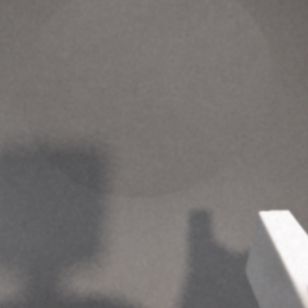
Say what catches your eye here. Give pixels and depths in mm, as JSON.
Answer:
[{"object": "bowl", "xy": [86, 100], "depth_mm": 147}]

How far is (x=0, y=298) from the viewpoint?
157 mm

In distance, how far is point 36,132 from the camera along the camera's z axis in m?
0.151

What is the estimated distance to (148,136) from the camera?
15.7 centimetres

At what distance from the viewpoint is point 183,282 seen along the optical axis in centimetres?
17.6

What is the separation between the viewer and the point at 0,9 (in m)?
0.127

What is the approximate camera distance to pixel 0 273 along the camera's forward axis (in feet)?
0.519

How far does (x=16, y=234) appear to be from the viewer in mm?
161

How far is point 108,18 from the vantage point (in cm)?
13.5
